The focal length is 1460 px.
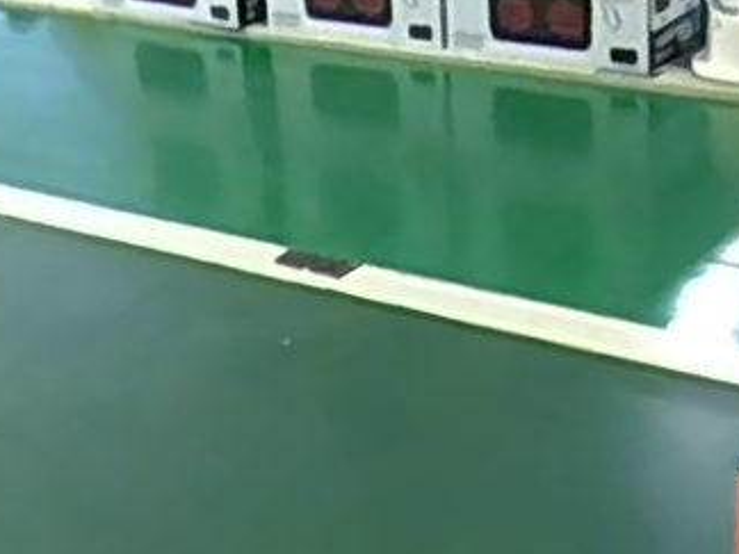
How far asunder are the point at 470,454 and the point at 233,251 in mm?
285

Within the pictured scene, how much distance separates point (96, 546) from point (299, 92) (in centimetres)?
79.1

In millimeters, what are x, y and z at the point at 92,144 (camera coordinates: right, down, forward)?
(-279, -135, 1491)

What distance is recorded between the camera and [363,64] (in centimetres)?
129.4

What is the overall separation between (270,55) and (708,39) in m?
0.42

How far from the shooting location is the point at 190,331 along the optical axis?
0.78 metres

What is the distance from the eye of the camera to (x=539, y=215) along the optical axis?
125.9cm

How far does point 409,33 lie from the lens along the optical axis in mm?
1259

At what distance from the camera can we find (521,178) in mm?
1250

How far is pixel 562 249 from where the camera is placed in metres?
1.27

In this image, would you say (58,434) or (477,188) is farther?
(477,188)

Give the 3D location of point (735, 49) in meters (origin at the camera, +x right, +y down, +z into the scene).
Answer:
(0.283, -0.176, 1.112)

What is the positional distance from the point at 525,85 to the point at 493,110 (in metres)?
0.04

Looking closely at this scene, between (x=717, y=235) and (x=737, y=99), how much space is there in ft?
0.44

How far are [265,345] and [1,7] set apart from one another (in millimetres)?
909

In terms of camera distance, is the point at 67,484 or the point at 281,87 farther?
the point at 281,87

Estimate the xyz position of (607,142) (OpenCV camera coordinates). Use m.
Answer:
(0.197, -0.111, 1.198)

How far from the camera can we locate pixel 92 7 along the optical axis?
1443mm

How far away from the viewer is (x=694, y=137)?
1.15 m

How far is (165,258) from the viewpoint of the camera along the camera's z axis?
34.19 inches
